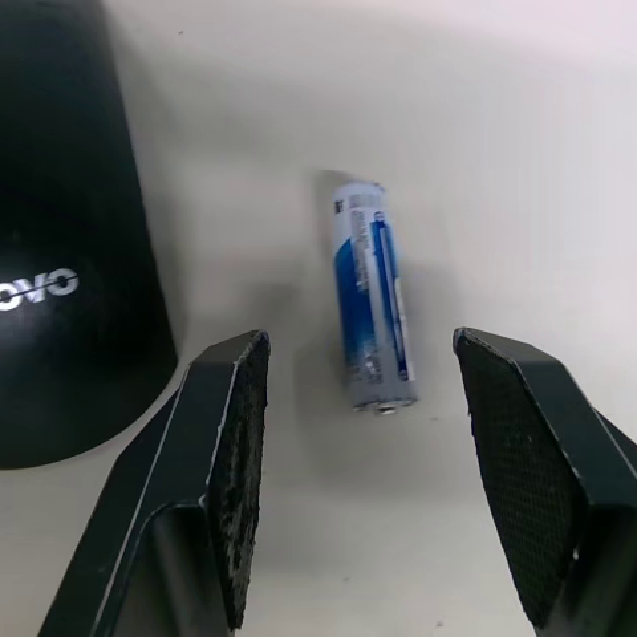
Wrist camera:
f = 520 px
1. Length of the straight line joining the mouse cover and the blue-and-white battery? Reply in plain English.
distance from the mouse cover to the blue-and-white battery is roughly 7.2 cm
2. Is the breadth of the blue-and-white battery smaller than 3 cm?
yes
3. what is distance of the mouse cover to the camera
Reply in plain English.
The mouse cover appears at a camera distance of 9.4 cm.
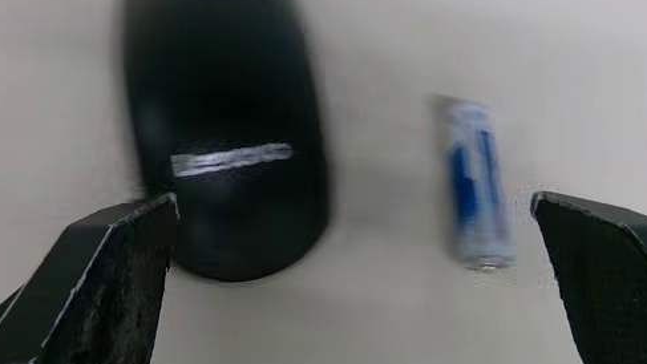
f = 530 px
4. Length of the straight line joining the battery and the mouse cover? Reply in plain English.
distance from the battery to the mouse cover is roughly 7.6 cm
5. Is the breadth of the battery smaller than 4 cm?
yes
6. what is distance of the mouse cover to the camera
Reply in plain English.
The mouse cover appears at a camera distance of 13.5 cm.
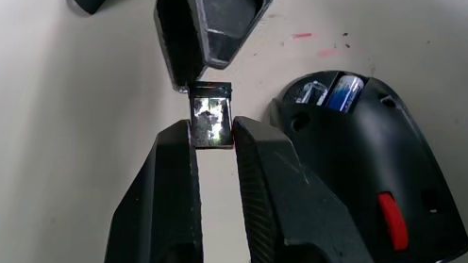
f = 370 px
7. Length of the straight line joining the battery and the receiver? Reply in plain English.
distance from the battery to the receiver is roughly 10.2 cm
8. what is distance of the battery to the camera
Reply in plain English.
The battery appears at a camera distance of 17.7 cm.
